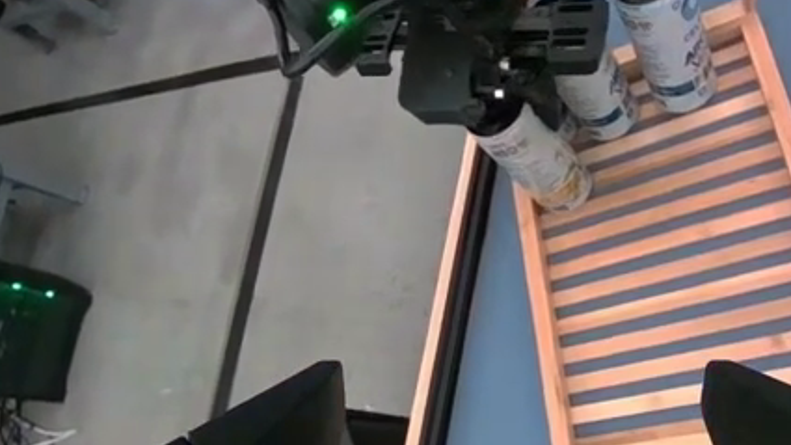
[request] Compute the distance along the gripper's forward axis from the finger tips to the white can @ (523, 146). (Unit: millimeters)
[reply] 401
